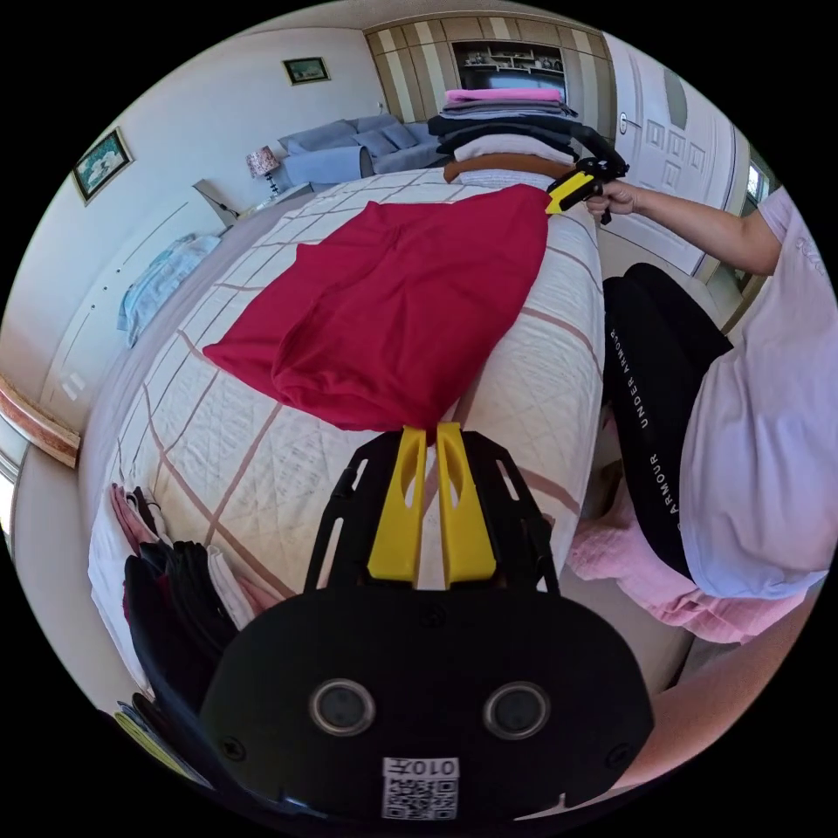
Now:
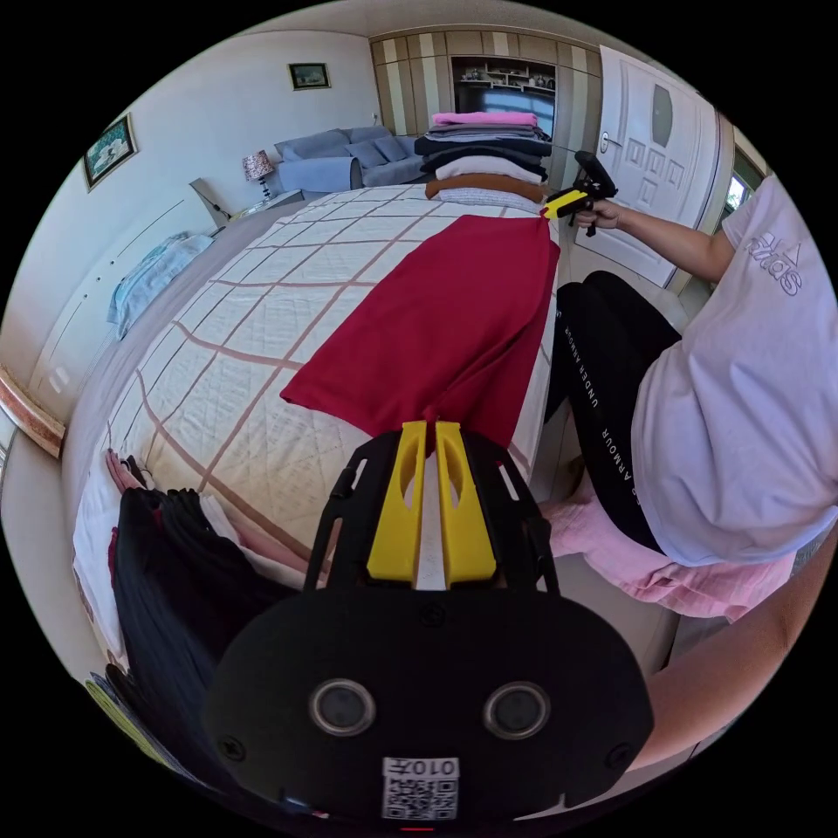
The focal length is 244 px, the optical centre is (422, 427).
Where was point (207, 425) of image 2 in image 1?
[210, 461]
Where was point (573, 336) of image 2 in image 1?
[620, 341]
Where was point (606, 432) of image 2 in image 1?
[654, 458]
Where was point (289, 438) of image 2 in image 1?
[299, 491]
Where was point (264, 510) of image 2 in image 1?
[278, 571]
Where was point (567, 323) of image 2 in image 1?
[613, 325]
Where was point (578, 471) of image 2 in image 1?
[612, 481]
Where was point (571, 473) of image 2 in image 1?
[603, 482]
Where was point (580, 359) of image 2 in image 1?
[628, 369]
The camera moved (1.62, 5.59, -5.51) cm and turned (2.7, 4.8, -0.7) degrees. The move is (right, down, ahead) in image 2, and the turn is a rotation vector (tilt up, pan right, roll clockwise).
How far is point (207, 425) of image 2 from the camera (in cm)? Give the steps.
In image 1: (210, 461)
Lens distortion: too large to triangulate
Depth ≈ 28.1 cm
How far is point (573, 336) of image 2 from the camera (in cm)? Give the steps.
In image 1: (620, 341)
Lens distortion: too large to triangulate
Depth ≈ 43.7 cm
